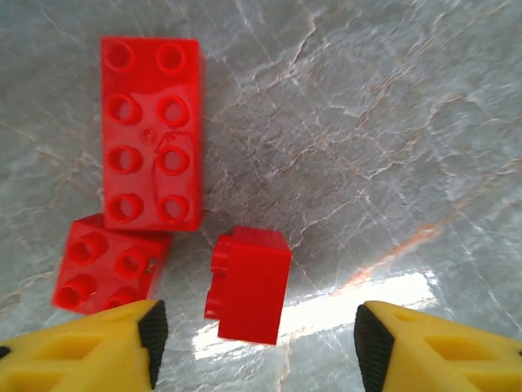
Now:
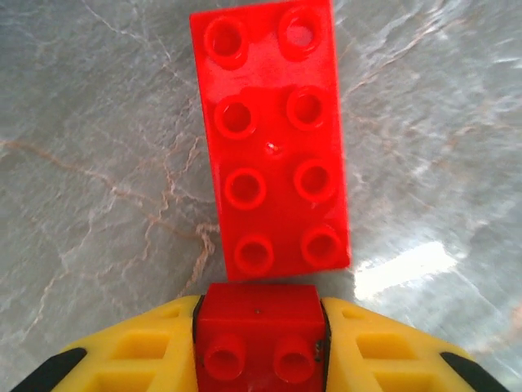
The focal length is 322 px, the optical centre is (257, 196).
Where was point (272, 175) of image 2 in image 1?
[144, 152]
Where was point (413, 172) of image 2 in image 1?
[265, 175]
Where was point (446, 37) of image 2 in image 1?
[297, 83]
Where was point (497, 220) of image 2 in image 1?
[324, 221]
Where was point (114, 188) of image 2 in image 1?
[37, 148]
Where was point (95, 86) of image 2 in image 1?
[37, 69]
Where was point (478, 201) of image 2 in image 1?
[311, 204]
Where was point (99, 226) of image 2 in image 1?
[20, 176]
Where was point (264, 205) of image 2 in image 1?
[136, 172]
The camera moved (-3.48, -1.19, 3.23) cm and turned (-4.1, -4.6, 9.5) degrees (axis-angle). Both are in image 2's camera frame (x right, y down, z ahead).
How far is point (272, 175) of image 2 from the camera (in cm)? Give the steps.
Same point in image 1: (144, 152)
Lens distortion: small
With the camera's turn undone = (144, 152) rotated by (4.1, 4.6, -9.5) degrees = (164, 147)
Shift in x = 164 − 272 = -108 px
Pixels from centre = 164 − 257 = -93 px
Depth = (focal length × move right − pixels from centre × move ahead) / shift = (322 × (-3.48) − (-93) × 3.23) / (-108) = (-1120.56 − (-300.39)) / (-108) = -820.17 / (-108) = 7.6 cm
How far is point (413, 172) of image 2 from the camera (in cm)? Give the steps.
Same point in image 1: (265, 175)
Lens distortion: small
With the camera's turn undone = (265, 175) rotated by (4.1, 4.6, -9.5) degrees = (285, 148)
Shift in x = 285 − 413 = -128 px
Pixels from centre = 285 − 257 = 28 px
Depth = (focal length × move right − pixels from centre × move ahead) / shift = (322 × (-3.48) − 28 × 3.23) / (-128) = (-1120.56 − 90.44) / (-128) = -1211 / (-128) = 9.5 cm
